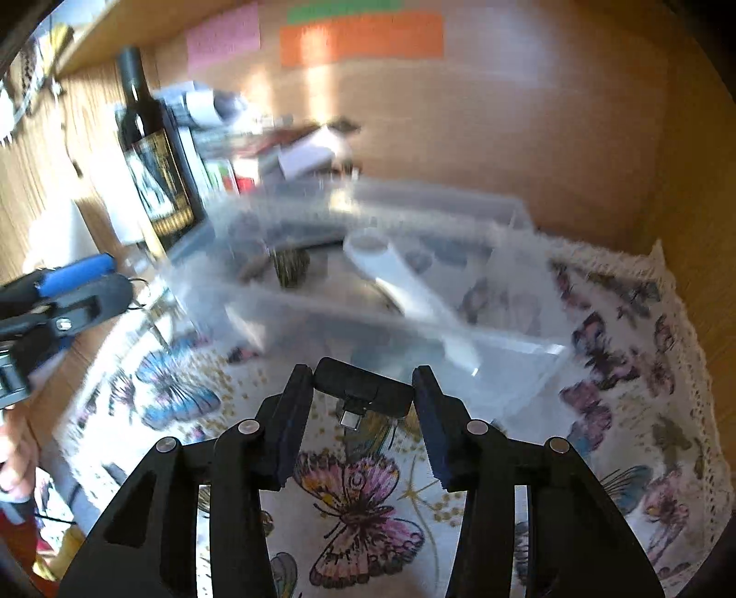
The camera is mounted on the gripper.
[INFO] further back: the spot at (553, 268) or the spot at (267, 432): spot at (553, 268)
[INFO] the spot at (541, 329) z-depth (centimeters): 20.1
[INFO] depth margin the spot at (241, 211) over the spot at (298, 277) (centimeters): 6.9
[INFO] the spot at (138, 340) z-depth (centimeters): 20.7
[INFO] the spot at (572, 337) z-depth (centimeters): 19.1
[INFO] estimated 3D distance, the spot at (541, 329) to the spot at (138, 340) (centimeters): 36.0
